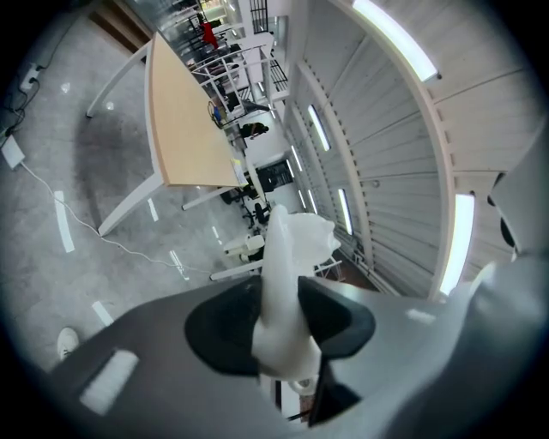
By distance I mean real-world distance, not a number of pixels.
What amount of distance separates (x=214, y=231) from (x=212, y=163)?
1.134 meters

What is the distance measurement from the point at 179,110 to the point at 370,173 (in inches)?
98.83

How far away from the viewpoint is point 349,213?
99.68 inches

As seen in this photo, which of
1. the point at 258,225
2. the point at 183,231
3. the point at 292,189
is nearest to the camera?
the point at 183,231

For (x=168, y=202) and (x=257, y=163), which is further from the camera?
(x=257, y=163)

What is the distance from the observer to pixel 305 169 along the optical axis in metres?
3.936

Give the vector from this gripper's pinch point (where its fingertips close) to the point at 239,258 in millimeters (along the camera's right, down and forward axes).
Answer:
(-582, 641, 1844)

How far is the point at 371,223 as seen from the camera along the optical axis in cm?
226.2

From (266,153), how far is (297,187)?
4.996ft

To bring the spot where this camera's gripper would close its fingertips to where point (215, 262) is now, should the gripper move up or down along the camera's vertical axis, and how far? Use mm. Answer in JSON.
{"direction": "down", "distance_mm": 480}

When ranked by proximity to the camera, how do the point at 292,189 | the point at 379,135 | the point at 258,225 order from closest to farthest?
1. the point at 379,135
2. the point at 258,225
3. the point at 292,189

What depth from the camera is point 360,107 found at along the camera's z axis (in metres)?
1.382

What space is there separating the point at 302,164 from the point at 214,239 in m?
3.498

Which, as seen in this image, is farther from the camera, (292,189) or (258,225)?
(292,189)

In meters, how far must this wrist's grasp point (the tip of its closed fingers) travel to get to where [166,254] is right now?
1.056

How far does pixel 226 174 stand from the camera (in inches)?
28.99

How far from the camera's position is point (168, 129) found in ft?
0.985

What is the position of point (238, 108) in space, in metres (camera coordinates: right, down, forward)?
(-1.024, -2.878, 2.850)

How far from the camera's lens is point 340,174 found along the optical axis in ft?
9.284

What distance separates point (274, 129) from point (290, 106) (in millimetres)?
922

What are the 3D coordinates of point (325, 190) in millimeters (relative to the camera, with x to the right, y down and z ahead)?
(1496, -728, 3742)

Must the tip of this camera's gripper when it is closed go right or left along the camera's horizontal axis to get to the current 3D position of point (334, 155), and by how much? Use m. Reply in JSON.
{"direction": "right", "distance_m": 1.376}

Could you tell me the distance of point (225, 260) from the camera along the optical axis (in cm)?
152.4

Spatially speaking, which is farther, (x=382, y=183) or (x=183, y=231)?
(x=382, y=183)

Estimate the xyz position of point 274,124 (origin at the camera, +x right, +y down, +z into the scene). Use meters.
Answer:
(-0.065, -3.046, 3.866)

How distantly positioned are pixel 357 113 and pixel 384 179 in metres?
1.113

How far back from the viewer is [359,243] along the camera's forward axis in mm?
2838
